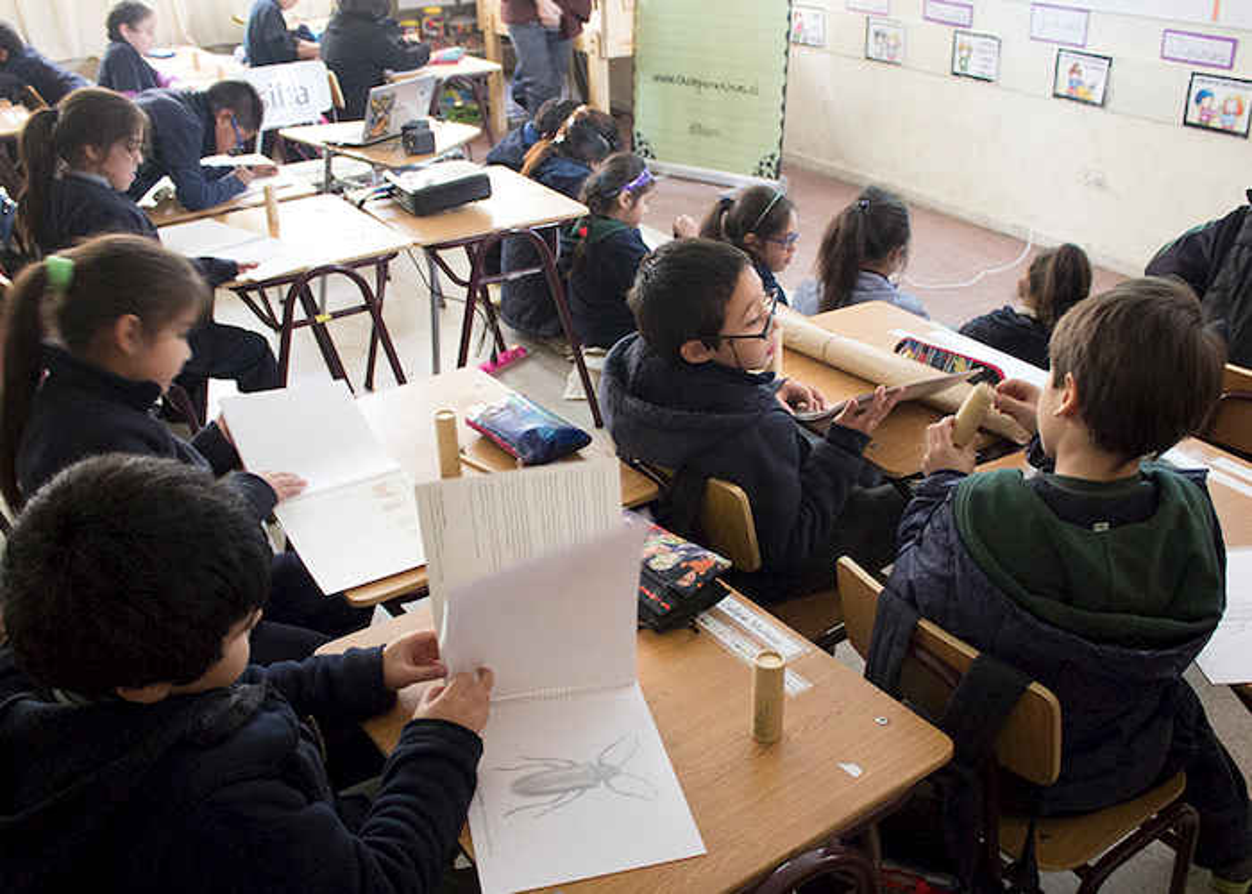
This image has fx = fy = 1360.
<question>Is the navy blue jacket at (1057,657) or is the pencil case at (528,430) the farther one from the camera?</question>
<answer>The pencil case.</answer>
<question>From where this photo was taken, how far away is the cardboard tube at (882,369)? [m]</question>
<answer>Approximately 2.522 metres.</answer>
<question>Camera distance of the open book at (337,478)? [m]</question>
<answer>Approximately 2.231 metres.</answer>
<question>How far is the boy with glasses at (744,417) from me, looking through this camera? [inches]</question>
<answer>Approximately 84.7 inches.</answer>
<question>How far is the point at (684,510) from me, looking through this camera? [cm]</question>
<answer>Approximately 216.9 centimetres.</answer>
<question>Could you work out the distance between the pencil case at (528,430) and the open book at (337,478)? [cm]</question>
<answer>Approximately 32.2 centimetres.</answer>
